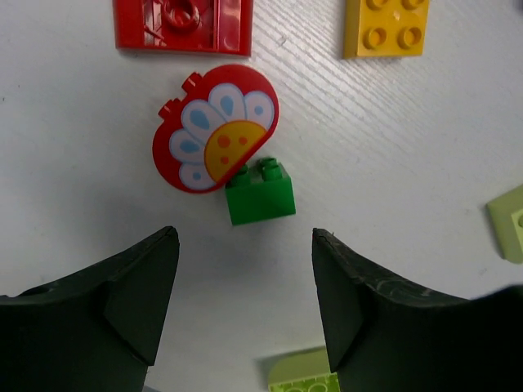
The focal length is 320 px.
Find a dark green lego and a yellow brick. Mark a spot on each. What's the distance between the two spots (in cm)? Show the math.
Dark green lego: pixel (258, 192), depth ≈ 15.3 cm
Yellow brick: pixel (382, 28), depth ≈ 13.9 cm
Gap across the image ≈ 9.0 cm
Depth gap = 15.3 - 13.9 = 1.4 cm
Total distance = √(gap across the image² + depth gap²) = √(9.0² + 1.4²) = 9.1 cm
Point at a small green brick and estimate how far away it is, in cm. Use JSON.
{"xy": [505, 208], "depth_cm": 18.6}
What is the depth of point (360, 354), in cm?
7.9
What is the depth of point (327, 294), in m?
0.115
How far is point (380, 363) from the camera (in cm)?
6.9
